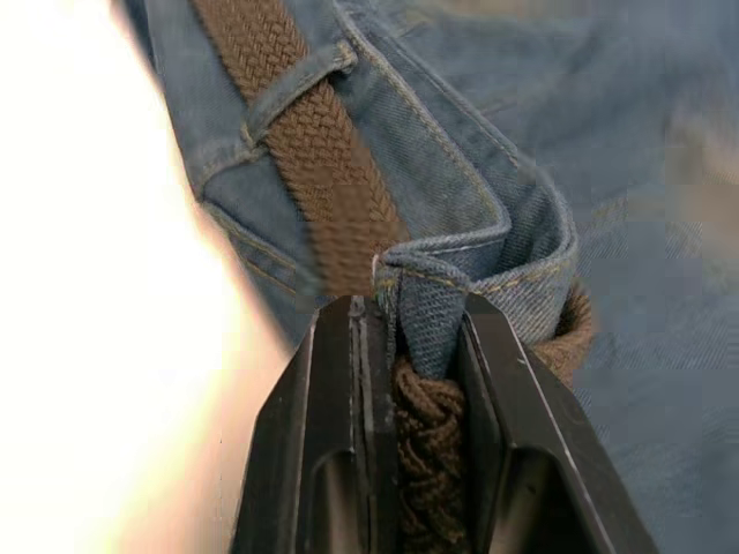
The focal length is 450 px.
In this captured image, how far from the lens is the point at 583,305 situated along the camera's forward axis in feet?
0.33

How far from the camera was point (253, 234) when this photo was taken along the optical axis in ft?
0.43

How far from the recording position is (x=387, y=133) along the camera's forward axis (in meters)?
0.14

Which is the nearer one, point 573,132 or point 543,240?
point 543,240

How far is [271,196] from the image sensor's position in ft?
0.44

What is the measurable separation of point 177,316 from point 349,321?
0.08 meters

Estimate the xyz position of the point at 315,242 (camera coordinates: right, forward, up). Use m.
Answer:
(-0.015, 0.126, 0.008)

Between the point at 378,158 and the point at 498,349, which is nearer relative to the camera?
the point at 498,349

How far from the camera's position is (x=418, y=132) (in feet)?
0.43

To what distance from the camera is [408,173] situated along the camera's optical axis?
131 millimetres

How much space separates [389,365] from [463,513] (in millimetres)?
23

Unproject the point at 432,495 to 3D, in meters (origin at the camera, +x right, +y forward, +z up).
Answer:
(0.009, 0.063, -0.032)

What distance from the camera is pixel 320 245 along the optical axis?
0.413ft

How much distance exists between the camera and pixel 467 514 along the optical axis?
6.3 cm

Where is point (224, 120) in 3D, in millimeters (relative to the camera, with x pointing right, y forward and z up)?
(-47, 144, 49)

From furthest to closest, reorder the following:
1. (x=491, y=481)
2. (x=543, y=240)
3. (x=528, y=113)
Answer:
(x=528, y=113) → (x=543, y=240) → (x=491, y=481)

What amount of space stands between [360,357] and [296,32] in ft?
0.40

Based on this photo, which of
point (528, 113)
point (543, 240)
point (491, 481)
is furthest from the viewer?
point (528, 113)

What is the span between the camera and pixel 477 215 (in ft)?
0.38

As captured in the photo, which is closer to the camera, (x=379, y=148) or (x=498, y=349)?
(x=498, y=349)

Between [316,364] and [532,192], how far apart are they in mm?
80

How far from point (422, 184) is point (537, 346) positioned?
5.7cm

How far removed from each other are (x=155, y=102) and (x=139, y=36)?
0.03 m
